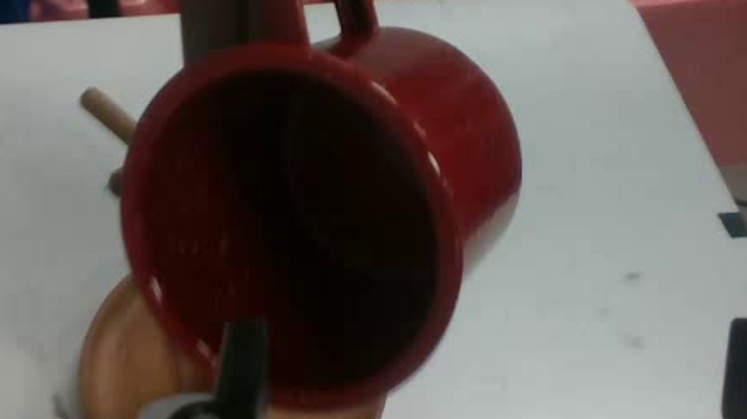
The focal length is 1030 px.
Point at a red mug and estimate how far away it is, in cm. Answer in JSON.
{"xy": [319, 188], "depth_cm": 33.6}
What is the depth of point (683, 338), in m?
0.521
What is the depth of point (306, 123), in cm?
32.9
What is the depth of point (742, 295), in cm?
54.0
